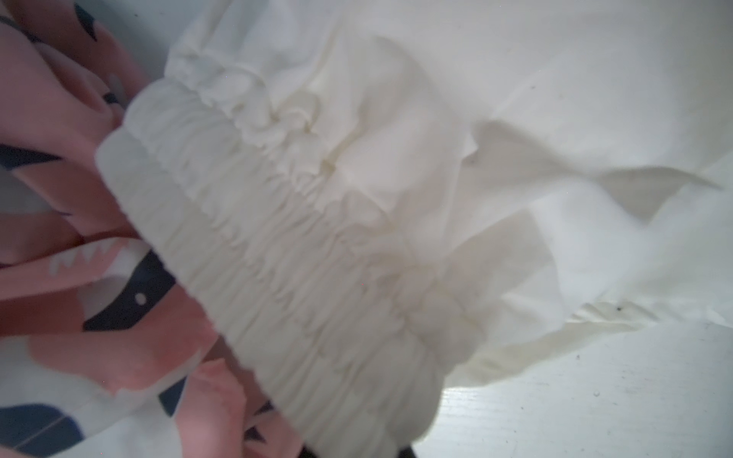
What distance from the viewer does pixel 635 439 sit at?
157 mm

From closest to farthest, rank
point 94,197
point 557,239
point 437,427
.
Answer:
point 94,197, point 557,239, point 437,427

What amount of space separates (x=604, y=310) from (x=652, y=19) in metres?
0.122

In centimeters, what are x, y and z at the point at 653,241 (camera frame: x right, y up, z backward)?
(13.0, -0.7, -11.4)

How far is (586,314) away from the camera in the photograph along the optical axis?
4.82 inches

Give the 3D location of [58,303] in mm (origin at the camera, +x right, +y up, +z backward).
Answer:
(-106, -26, -89)

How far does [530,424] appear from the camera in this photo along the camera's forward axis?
0.151m

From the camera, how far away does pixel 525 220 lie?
4.38 inches

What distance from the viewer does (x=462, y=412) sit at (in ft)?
0.481

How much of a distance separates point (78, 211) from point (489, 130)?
16.4 centimetres

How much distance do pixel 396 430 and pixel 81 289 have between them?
0.121 meters

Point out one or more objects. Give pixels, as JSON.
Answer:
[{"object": "gathered waistband", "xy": [296, 258]}]

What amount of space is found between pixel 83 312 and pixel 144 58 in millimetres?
109

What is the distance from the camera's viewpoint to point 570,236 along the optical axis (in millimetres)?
113

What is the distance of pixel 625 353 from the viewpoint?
15.4 centimetres

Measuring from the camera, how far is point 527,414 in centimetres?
15.0

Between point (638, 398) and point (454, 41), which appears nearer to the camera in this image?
point (454, 41)
